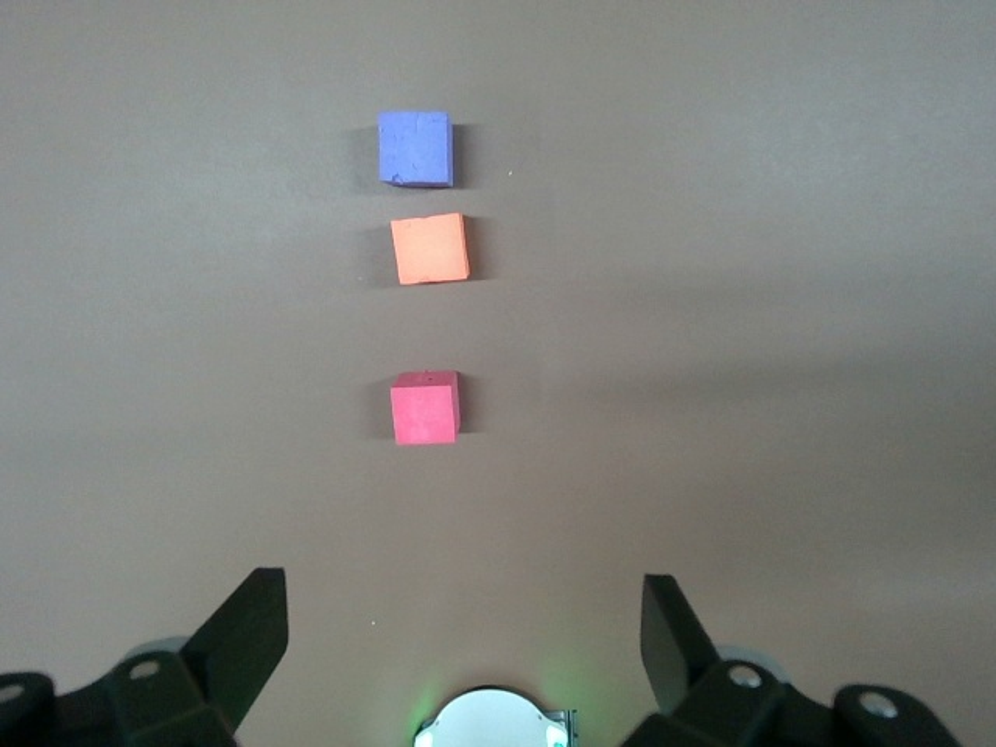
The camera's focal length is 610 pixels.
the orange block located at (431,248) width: 67 millimetres
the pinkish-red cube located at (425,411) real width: 67 millimetres
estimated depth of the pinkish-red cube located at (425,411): 590 millimetres
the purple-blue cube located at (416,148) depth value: 531 millimetres
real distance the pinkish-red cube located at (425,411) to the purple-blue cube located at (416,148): 242 millimetres
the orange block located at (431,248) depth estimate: 551 millimetres
